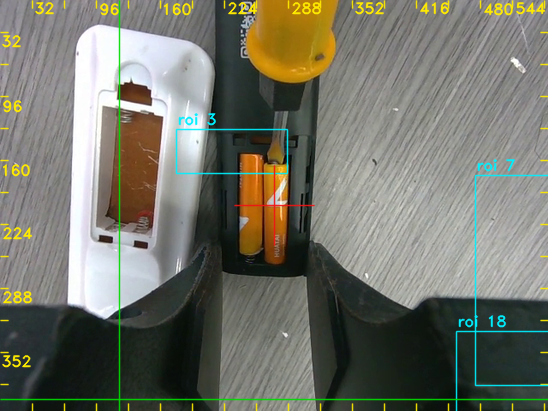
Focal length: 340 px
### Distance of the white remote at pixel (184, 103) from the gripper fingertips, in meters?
0.069 metres.

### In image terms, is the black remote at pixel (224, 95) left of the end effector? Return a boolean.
True

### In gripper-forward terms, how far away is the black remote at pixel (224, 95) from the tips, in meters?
0.030 metres.

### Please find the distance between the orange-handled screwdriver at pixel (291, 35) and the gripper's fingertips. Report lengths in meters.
0.099 metres.

